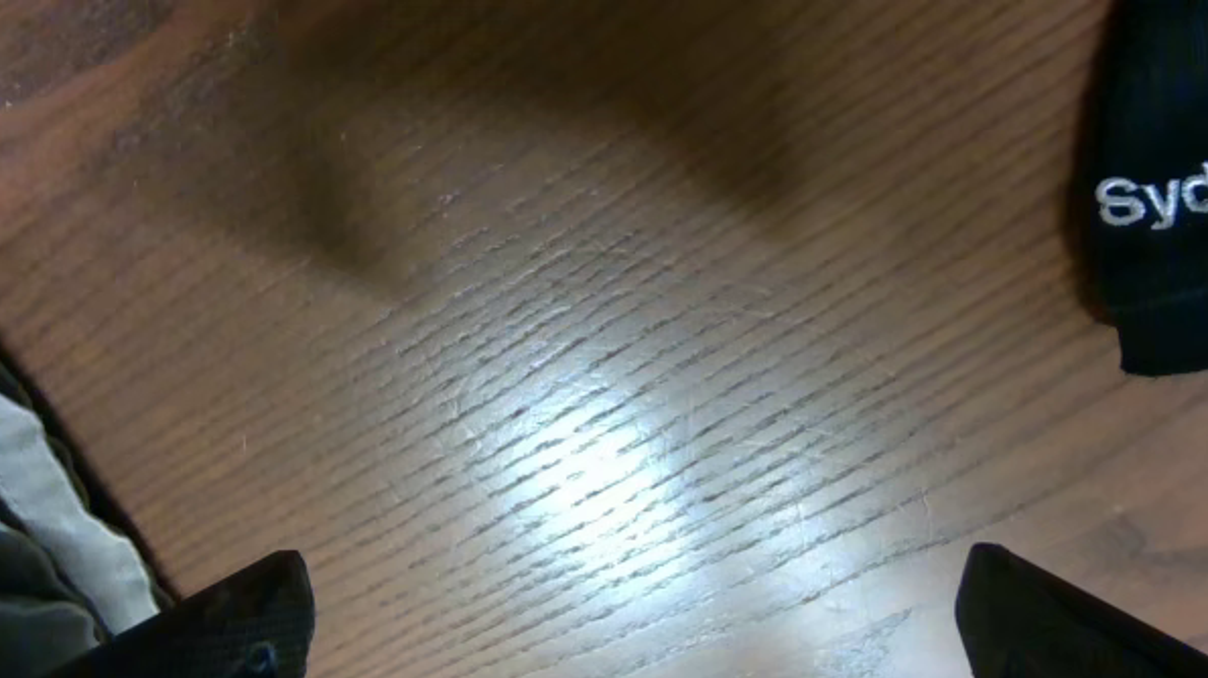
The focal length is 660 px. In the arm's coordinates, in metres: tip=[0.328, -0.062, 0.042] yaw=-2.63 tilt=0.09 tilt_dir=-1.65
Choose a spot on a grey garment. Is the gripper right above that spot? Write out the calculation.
Grey garment: at (37, 630)
Where the gripper would land: (617, 435)
Offset right in the picture ≈ -0.137 m
Offset up in the picture ≈ -0.047 m
Picture right, in the arm's axes = (cos(yaw), sin(yaw)) = (cos(-2.63), sin(-2.63)) = (-0.872, -0.490)
Picture up, in the arm's axes = (-sin(yaw), cos(yaw)) = (0.490, -0.872)
Move = offset right × picture right + offset up × picture up = -0.137 × (-0.872, -0.490) + (-0.047) × (0.490, -0.872) = (0.096, 0.108) m
Target = tip + move = (0.328, -0.062) + (0.096, 0.108) = (0.424, 0.046) m
Length of the move = √(0.096² + 0.108²) = 0.144 m
Lined up (within 0.02 m)? 0.144 ≥ 0.02, so no
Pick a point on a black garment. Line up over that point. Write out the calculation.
Black garment: at (1184, 171)
Where the gripper would land: (617, 435)
Offset right in the picture ≈ 0.106 m
Offset up in the picture ≈ 0.058 m
Picture right, in the arm's axes = (cos(yaw), sin(yaw)) = (cos(-2.63), sin(-2.63)) = (-0.872, -0.490)
Picture up, in the arm's axes = (-sin(yaw), cos(yaw)) = (0.490, -0.872)
Move = offset right × picture right + offset up × picture up = 0.106 × (-0.872, -0.490) + 0.058 × (0.490, -0.872) = (-0.064, -0.103) m
Target = tip + move = (0.328, -0.062) + (-0.064, -0.103) = (0.264, -0.165) m
Length of the move = √((-0.064)² + (-0.103)²) = 0.121 m
Lined up to begin with (within 0.02 m)? 0.121 ≥ 0.02, so no
